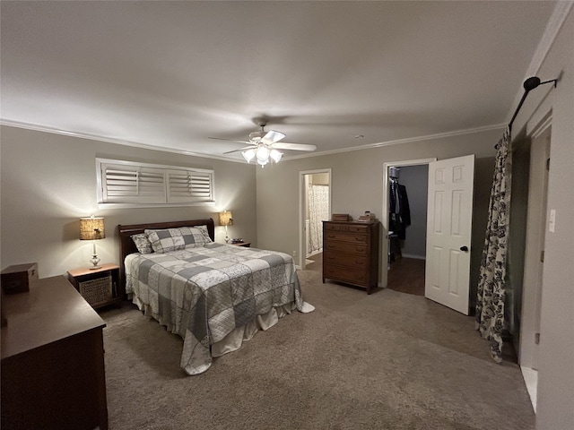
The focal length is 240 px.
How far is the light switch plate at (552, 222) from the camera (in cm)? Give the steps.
Opposite edges: (552, 208), (551, 232)
Real span ≈ 13.0 cm
Apparent span = √((552 − 551)² + (232 − 208)²) = 24 px
Distance = focal length × real span ÷ apparent span = 240 × 13.0 ÷ 24 = 130.0 cm
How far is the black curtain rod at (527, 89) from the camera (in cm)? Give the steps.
Opposite edges: (559, 76), (507, 130)
Real span ≈ 41.8 cm
Apparent span = √((559 − 507)² + (130 − 76)²) = 75 px
Distance = focal length × real span ÷ apparent span = 240 × 41.8 ÷ 75 = 133.8 cm
